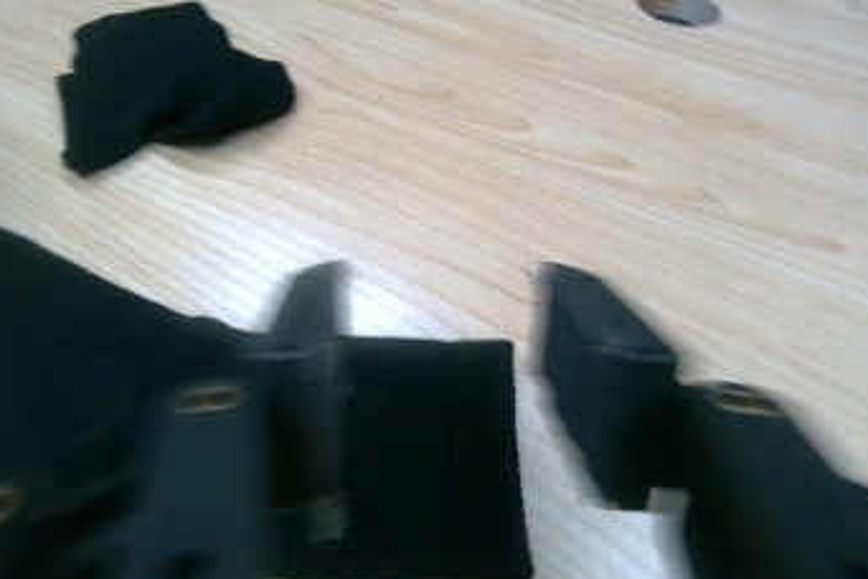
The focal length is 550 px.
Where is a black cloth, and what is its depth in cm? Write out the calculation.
Location: (161, 87)
Edge pixels: (63, 104), (250, 56)
Size in the image = √((250 − 63)² + (104 − 56)²) = 193 px
Physical size ≈ 8.6 cm
Depth = focal length × physical size / size in the image = 550 × 8.6 / 193 = 24.5 cm
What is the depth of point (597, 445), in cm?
7.9
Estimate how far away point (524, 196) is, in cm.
23.3
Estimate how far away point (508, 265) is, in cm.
20.9
